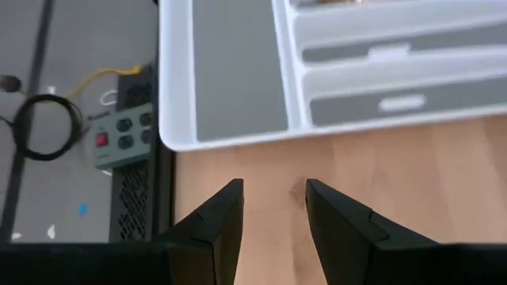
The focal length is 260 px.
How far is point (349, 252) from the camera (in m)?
0.072
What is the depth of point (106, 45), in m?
1.347
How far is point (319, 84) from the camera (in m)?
0.247
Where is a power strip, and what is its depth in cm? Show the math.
Pixel: (120, 129)
Opposite edges: (117, 112), (131, 162)
Apparent size = sqrt((131 - 117)^2 + (162 - 112)^2) = 52 px
Physical size: about 11.5 cm
Depth = focal length * physical size / apparent size = 260 * 11.5 / 52 = 57.5 cm
